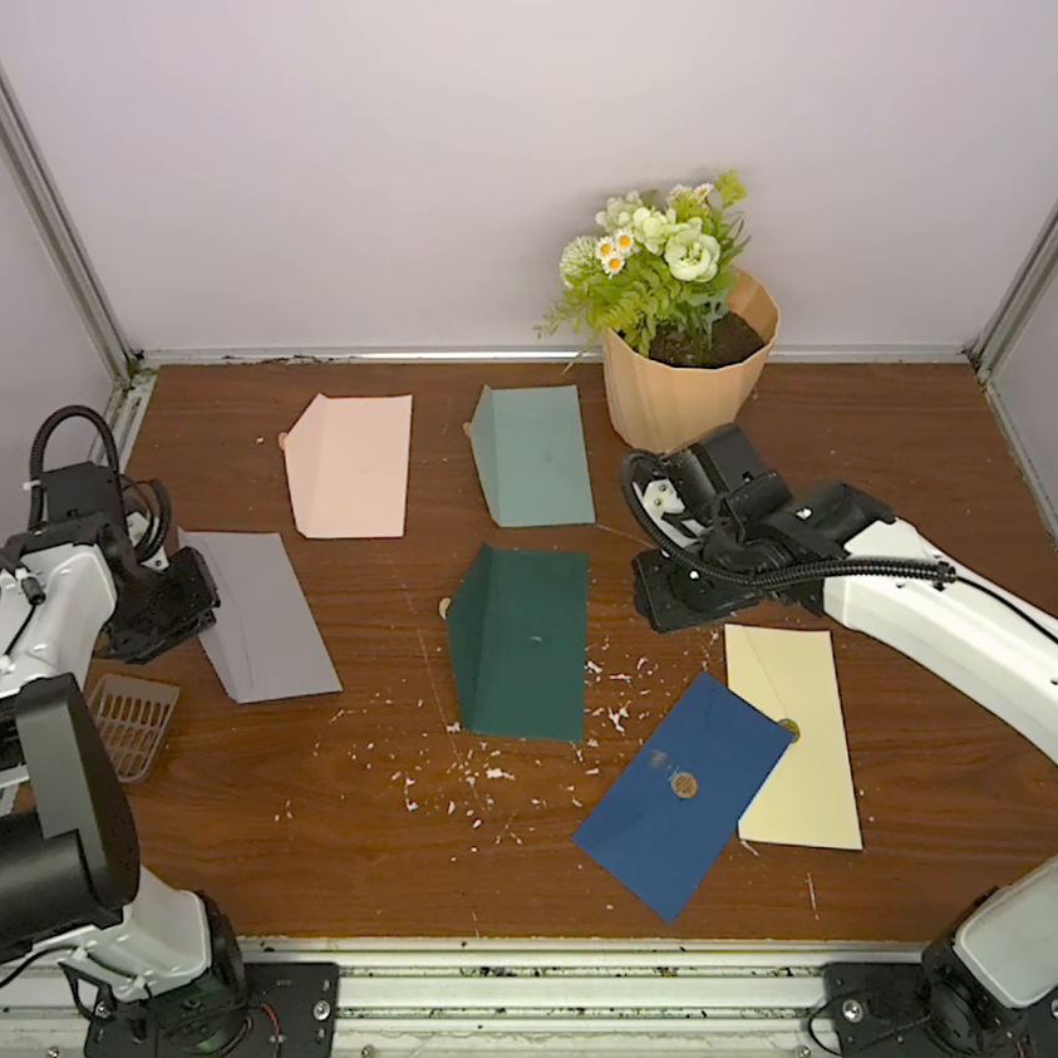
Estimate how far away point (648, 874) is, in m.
0.816
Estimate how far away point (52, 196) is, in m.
1.055
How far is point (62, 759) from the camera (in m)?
0.457
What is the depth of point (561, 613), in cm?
99.8
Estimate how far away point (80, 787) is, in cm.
45.7
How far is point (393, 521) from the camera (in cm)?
107.0
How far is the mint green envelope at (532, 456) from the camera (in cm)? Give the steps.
Edges: (477, 456), (587, 456)
Physical size ≈ 13.8 cm
Size in pixels = 587 - 477 = 110 px
Focal length ≈ 910 px
Depth = focal length · physical size / size in pixels = 910 · 13.8 / 110 = 114.2 cm
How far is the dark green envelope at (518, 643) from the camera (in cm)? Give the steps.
Edges: (448, 643), (587, 643)
Physical size ≈ 14.8 cm
Size in pixels = 587 - 448 = 139 px
Depth = focal length · physical size / size in pixels = 910 · 14.8 / 139 = 96.9 cm
